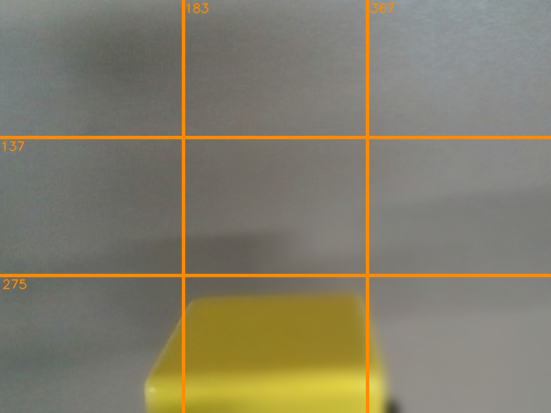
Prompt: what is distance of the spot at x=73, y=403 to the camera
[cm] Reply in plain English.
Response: The spot at x=73, y=403 has a depth from the camera of 26.2 cm.

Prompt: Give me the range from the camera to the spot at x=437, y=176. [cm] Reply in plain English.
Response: Measured from the camera, the spot at x=437, y=176 is 21.9 cm away.

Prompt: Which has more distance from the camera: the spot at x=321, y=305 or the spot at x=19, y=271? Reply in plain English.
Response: When the spot at x=19, y=271 and the spot at x=321, y=305 are compared by camera distance, the farther is the spot at x=19, y=271.

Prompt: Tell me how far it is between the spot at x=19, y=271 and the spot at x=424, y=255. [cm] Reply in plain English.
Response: Taking depth into account, the spot at x=19, y=271 and the spot at x=424, y=255 are 17.0 cm apart.

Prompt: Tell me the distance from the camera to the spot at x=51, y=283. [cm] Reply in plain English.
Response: In this image, the depth of the spot at x=51, y=283 is roughly 24.3 cm.

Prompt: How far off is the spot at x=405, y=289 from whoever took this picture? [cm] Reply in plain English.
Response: Seen from the camera, the spot at x=405, y=289 lies at a depth of 23.5 cm.

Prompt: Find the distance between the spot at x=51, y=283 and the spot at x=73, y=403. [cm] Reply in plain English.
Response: The estimated distance from the spot at x=73, y=403 to the spot at x=51, y=283 is 6.1 cm.

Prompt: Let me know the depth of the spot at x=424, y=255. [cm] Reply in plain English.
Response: The range from the camera to the spot at x=424, y=255 is 23.0 cm.

